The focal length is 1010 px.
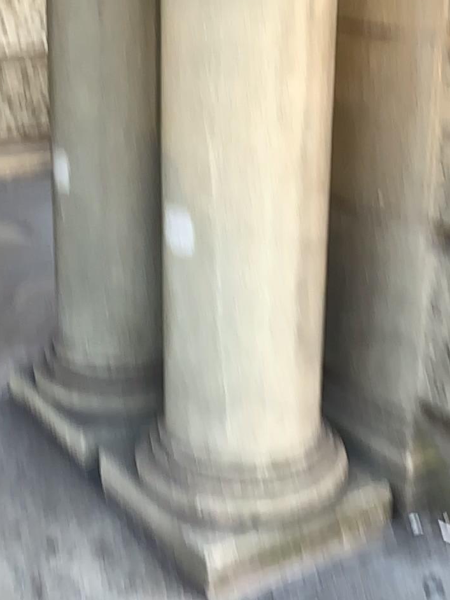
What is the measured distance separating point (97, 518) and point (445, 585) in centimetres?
90

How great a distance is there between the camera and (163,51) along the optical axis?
2342 millimetres

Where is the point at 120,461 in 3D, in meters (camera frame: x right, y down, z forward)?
(-0.28, 0.44, 2.81)

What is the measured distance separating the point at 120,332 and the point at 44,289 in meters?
1.14

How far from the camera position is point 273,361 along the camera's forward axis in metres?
2.52

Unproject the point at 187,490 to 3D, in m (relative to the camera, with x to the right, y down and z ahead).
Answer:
(-0.10, 0.47, 2.60)

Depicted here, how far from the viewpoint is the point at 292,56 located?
7.40ft

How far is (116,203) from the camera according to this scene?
9.71 ft

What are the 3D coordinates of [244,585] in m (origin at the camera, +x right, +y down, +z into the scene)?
(0.05, 0.68, 2.52)

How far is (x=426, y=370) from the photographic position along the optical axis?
9.17 feet

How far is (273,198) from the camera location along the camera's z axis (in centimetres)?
236

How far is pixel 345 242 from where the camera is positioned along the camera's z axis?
293 centimetres

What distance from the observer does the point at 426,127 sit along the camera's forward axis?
101 inches

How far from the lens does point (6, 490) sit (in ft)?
9.33
